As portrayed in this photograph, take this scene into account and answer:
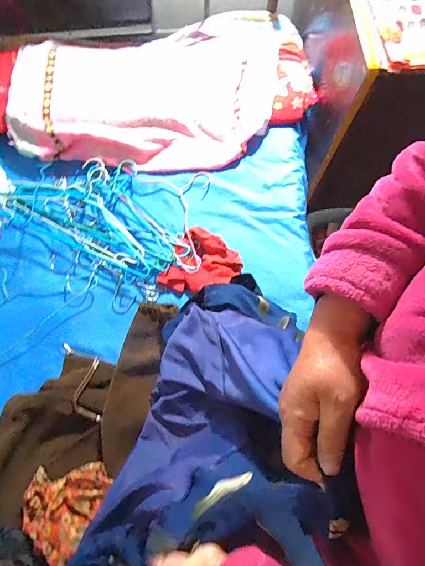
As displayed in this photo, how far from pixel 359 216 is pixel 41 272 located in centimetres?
75.1

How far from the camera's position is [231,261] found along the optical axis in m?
0.81

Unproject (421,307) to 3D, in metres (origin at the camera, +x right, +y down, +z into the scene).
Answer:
(0.147, 0.017, 0.240)

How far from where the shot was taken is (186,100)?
0.91 meters

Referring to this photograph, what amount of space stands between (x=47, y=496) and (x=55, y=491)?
0.050ft

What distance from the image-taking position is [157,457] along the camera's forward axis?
0.66m

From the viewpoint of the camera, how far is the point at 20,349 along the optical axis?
770 mm

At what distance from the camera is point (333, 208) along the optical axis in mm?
1234

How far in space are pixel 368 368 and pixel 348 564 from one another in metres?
0.23

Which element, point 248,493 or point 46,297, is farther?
point 46,297

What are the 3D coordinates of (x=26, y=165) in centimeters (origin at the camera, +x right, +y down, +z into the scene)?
(-48.0, -30.4, 88.3)

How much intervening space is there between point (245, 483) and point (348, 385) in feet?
0.83

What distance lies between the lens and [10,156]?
877 mm

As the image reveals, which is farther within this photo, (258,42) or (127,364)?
(258,42)

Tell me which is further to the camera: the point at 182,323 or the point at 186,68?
the point at 186,68

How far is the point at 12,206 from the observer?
2.783 ft

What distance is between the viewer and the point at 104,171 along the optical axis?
2.851ft

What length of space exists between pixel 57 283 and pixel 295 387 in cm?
69.2

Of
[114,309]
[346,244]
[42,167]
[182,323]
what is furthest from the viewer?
[42,167]

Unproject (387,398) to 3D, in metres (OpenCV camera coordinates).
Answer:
(0.112, 0.074, 0.219)

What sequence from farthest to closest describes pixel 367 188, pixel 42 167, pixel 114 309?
pixel 367 188
pixel 42 167
pixel 114 309

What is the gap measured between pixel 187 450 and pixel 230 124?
768mm

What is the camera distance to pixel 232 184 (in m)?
0.88
